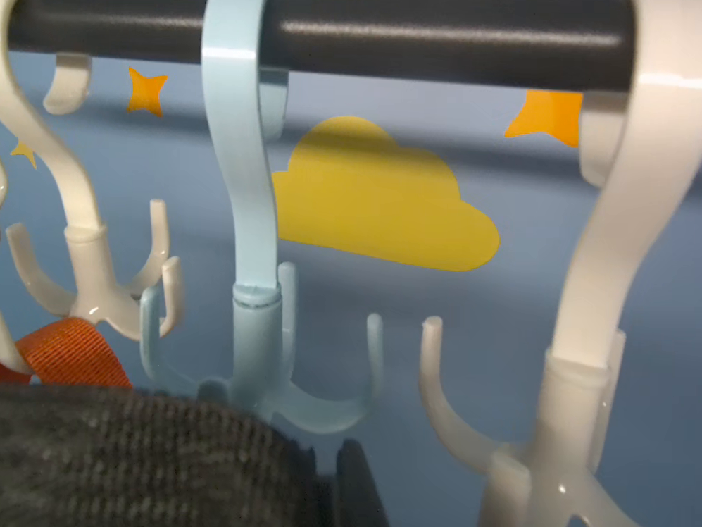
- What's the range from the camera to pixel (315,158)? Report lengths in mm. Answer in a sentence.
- Pixel (315,158) is at a depth of 467 mm.
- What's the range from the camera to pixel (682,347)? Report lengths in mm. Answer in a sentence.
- Pixel (682,347) is at a depth of 447 mm.
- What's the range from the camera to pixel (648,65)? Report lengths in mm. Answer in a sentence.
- Pixel (648,65) is at a depth of 90 mm.
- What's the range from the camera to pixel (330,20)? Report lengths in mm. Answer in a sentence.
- Pixel (330,20) is at a depth of 109 mm.
